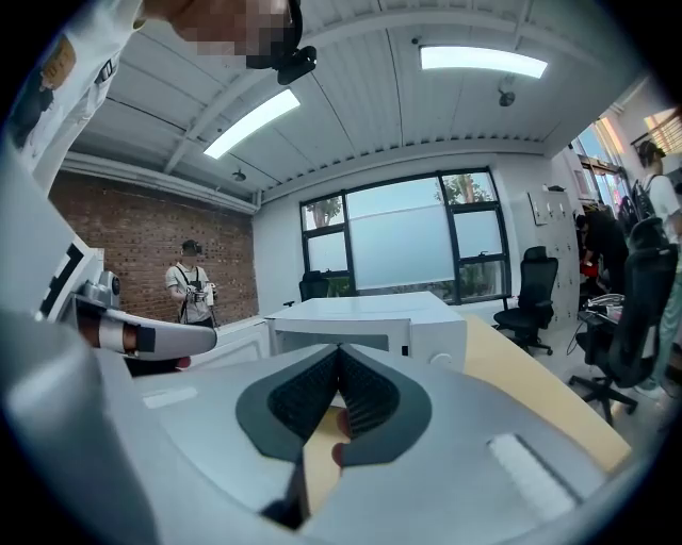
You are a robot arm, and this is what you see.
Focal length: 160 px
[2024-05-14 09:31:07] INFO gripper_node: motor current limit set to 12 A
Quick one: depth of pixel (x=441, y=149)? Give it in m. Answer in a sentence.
Pixel (x=441, y=149) sits about 1.84 m away.

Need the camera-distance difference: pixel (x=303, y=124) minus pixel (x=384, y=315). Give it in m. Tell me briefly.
About 1.20 m.

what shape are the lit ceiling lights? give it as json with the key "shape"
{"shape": "long rectangle"}

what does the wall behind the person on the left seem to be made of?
it seems to be made of brick.

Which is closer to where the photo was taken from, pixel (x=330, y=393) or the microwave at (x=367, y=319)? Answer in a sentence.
Pixel (x=330, y=393) is in front.

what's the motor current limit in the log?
12 A

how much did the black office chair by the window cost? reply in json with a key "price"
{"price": "can't tell from the photo"}

